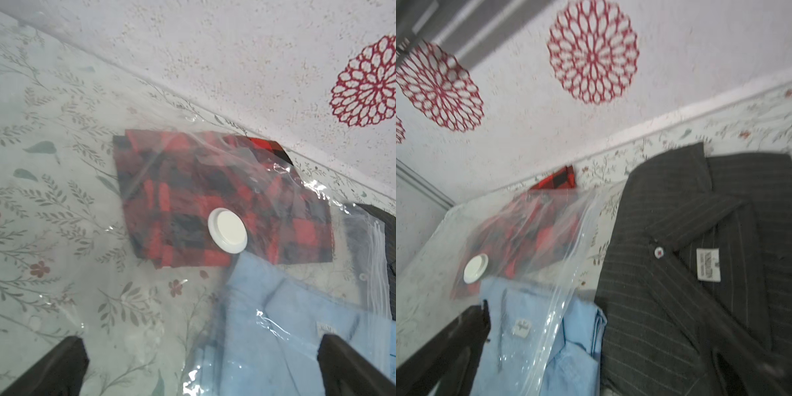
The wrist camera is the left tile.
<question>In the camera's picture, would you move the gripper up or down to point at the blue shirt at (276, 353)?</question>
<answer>Move the hand down.</answer>
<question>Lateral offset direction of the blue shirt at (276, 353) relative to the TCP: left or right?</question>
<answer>Confirmed: right.</answer>
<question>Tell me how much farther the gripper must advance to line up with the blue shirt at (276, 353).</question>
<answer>Approx. 11.0 cm.</answer>
